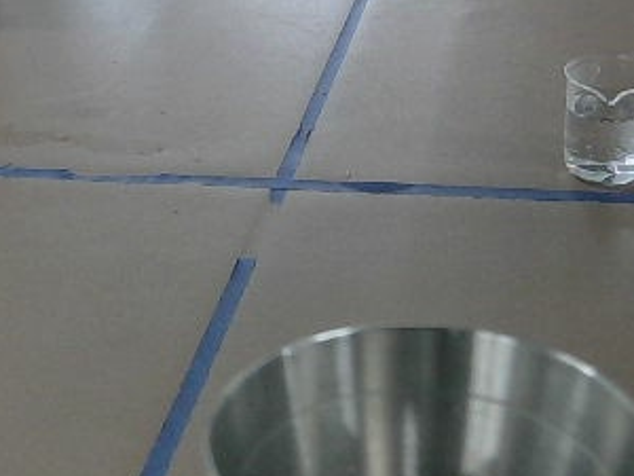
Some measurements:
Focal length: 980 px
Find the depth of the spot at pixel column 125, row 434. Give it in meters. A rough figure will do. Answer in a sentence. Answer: The spot at pixel column 125, row 434 is at a depth of 0.42 meters.
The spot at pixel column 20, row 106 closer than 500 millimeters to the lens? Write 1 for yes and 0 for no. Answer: 0
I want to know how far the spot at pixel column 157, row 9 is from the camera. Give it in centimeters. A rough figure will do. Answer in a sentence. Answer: The z-distance from the camera to the spot at pixel column 157, row 9 is 80 centimeters.
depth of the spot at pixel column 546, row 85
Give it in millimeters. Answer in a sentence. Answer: The estimated depth of the spot at pixel column 546, row 85 from the camera is 639 millimeters.
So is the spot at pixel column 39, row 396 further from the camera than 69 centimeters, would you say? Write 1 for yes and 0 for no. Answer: 0
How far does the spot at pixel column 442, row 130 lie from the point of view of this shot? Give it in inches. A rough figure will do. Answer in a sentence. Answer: The spot at pixel column 442, row 130 appears at a camera distance of 24 inches.
